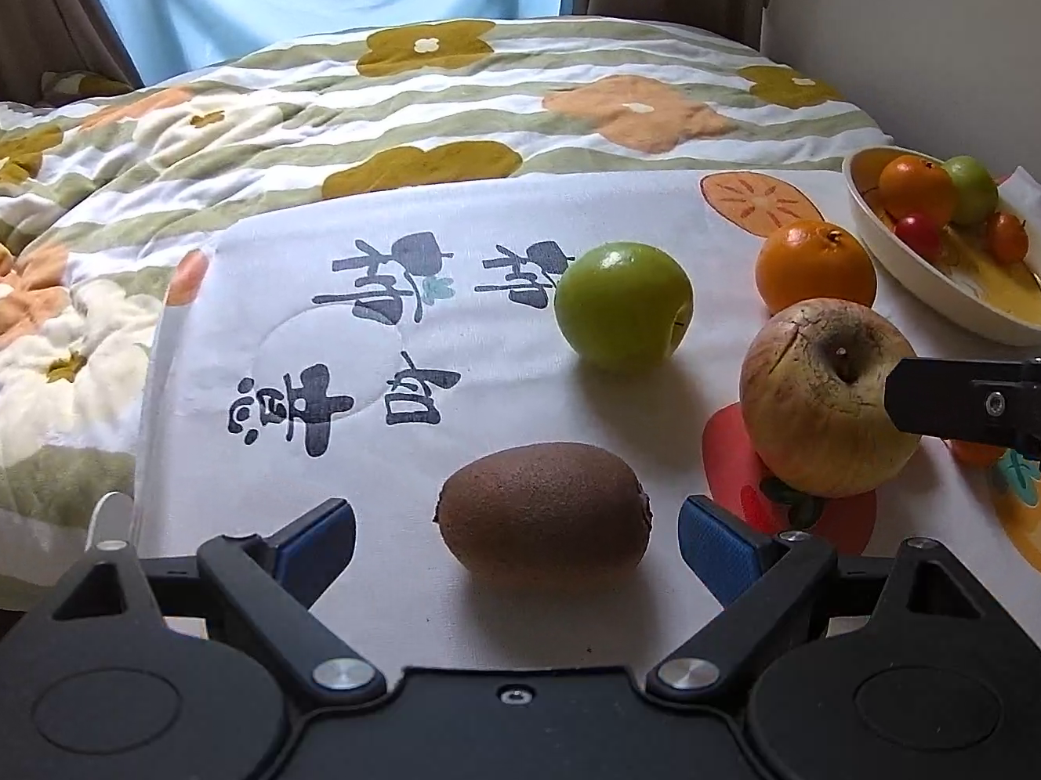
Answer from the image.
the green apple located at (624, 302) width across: 2 inches
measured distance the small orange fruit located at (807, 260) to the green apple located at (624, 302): 4 inches
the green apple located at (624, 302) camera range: 9 inches
